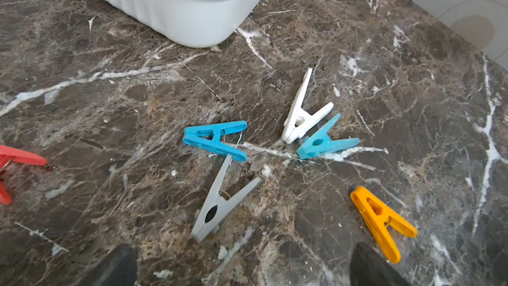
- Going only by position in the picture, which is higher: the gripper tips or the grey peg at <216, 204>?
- The grey peg at <216, 204>.
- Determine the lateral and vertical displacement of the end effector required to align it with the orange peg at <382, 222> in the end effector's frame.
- Right by 0.101m; down by 0.053m.
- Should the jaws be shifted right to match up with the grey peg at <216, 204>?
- No.
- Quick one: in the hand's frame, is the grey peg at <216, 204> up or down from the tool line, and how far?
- Down by 0.027m.
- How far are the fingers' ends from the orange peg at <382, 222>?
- 0.130m.
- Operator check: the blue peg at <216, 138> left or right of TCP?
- Left.
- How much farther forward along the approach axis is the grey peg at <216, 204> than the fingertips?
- 0.053m.
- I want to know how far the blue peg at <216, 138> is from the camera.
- 0.180m.
